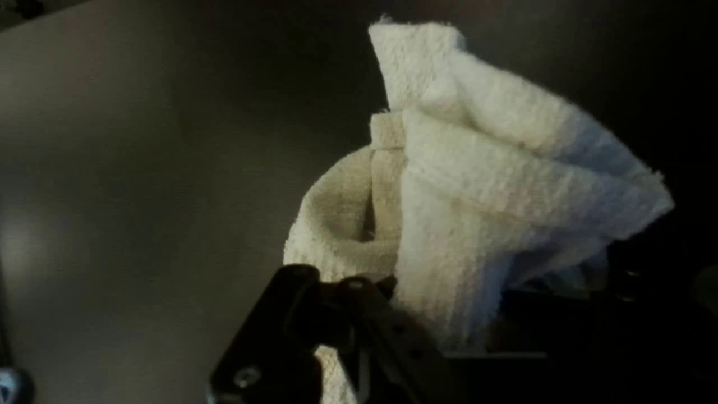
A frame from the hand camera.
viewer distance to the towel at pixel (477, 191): 4.4 in
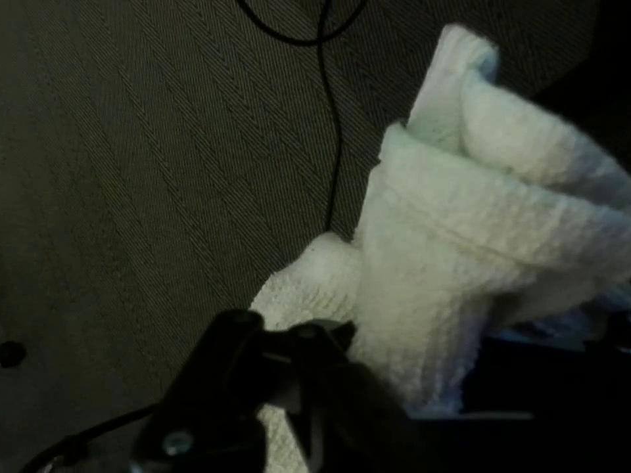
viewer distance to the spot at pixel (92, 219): 55.5 in
